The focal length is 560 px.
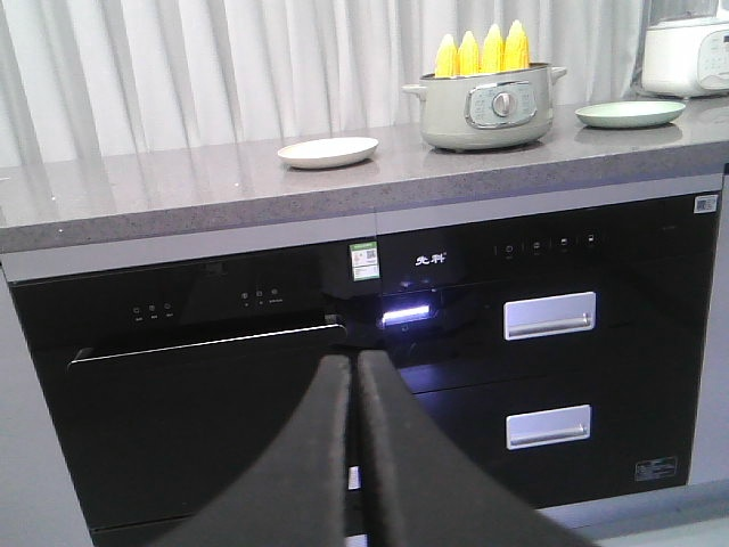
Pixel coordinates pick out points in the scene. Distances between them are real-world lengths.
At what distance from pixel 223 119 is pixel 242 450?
83.1cm

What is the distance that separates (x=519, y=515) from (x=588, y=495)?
129.2 centimetres

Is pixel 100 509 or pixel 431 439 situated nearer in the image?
pixel 431 439

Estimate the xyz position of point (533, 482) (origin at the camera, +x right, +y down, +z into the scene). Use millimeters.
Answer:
(366, 465, 1147)

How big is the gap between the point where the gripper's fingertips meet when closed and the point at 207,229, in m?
0.81

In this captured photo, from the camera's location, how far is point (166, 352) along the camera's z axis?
3.079 ft

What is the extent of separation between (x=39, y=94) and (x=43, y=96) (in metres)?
0.01

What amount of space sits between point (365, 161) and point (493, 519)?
1.02 metres

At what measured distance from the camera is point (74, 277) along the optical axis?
90.5 centimetres

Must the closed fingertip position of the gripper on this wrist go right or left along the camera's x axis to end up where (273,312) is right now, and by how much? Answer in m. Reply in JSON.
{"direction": "left", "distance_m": 0.133}

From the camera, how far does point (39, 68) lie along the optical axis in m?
1.40

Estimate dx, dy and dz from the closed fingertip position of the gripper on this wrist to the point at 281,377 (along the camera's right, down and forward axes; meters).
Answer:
(-0.124, 0.193, 0.881)

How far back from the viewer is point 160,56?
1.40m

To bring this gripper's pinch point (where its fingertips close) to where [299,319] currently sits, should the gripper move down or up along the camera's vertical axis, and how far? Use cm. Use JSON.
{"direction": "down", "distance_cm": 8.7}

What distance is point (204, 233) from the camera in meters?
0.90

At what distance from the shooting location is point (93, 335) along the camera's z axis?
3.088 ft

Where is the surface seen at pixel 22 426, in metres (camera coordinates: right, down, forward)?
(-0.567, 0.301, 0.980)

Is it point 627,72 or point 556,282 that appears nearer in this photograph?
point 556,282

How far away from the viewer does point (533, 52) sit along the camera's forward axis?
4.814 feet

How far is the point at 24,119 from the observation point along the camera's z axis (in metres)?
1.44

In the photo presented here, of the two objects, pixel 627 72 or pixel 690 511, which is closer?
pixel 690 511

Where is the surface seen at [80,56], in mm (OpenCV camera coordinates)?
(-663, -478, 1388)

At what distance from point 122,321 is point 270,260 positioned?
0.870 ft

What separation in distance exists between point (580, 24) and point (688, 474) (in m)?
1.09

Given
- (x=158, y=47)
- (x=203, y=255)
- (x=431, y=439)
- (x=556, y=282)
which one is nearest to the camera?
(x=431, y=439)

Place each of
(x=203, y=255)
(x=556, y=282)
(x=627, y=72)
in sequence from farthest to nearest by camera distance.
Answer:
(x=627, y=72) → (x=556, y=282) → (x=203, y=255)

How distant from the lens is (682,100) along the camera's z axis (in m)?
1.36
